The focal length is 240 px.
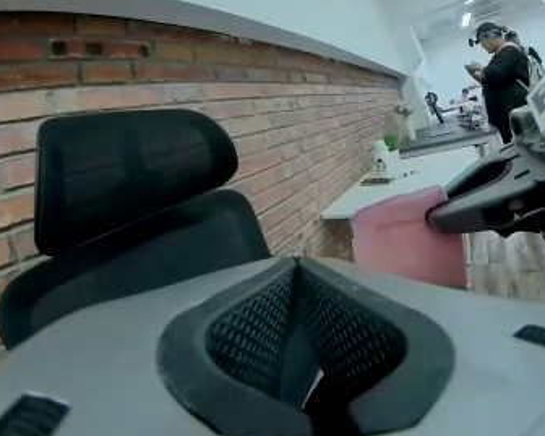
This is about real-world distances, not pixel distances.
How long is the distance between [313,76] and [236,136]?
66.0 cm

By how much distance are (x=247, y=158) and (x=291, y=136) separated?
262 mm

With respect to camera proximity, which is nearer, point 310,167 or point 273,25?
point 273,25

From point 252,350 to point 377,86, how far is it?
93.83 inches

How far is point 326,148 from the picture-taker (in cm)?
112.5

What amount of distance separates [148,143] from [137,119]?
0.046 m

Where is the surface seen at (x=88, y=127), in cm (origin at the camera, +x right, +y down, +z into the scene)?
(-25.4, -10.4, 27.6)

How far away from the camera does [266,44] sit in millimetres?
800

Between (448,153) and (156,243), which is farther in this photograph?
(448,153)

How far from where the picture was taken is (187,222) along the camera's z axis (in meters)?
0.562

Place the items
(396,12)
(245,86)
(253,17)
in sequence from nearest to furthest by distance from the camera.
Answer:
(253,17), (245,86), (396,12)

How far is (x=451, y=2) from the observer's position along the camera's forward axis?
1.595 metres

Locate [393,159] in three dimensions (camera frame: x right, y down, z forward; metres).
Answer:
(0.728, -0.320, 1.330)

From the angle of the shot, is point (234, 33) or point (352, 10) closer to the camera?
point (234, 33)

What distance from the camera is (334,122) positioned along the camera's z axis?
3.958 ft

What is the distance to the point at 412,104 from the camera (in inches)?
100.47

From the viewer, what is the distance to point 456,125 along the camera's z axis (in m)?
1.900

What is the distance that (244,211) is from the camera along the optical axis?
2.185 ft

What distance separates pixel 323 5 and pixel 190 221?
46.92 inches

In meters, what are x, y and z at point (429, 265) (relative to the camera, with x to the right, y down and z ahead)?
(0.160, 0.058, 0.236)

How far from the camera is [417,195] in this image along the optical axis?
0.217 meters

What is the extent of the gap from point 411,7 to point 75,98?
3.436 m

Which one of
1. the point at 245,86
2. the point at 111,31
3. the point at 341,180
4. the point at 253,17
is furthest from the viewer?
the point at 341,180
